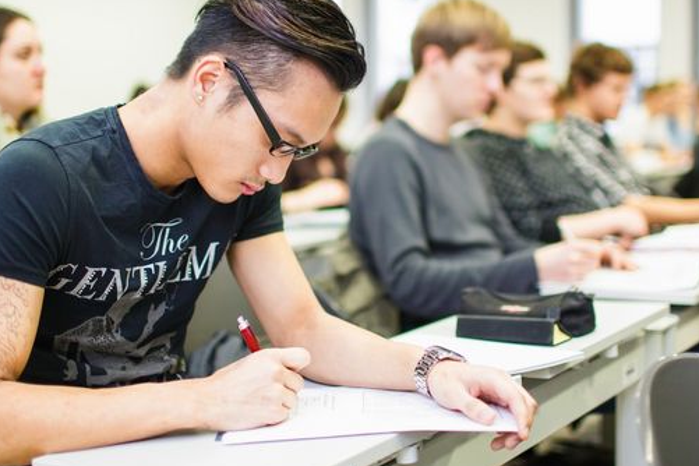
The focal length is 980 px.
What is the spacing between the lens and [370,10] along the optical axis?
9586 millimetres

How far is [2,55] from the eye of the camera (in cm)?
267

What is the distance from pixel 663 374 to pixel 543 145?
2121 millimetres

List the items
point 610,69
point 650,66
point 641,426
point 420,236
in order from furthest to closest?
point 650,66
point 610,69
point 420,236
point 641,426

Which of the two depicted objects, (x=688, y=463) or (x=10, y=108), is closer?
(x=688, y=463)

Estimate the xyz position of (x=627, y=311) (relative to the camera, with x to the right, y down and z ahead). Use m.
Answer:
(0.52, 0.15, 1.83)

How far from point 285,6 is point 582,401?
820mm

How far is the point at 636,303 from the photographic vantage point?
1.95 meters

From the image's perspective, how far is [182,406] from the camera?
112cm

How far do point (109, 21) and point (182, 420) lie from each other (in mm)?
7523

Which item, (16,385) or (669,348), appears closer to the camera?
(16,385)

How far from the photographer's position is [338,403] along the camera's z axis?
1280 mm

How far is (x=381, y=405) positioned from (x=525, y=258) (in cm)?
91

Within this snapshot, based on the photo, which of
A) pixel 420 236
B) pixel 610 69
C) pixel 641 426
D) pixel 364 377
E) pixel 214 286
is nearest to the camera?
pixel 641 426

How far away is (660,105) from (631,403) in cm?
650

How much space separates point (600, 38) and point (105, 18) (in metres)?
4.26

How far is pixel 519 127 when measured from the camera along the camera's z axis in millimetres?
3102

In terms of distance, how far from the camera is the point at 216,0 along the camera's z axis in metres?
1.31

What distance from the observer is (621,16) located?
8.47 metres

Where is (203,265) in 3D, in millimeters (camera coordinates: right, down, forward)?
(-210, 47, 1425)

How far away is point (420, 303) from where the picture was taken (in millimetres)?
2256

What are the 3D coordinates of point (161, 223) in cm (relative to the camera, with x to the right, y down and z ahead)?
(-26, -1, 135)
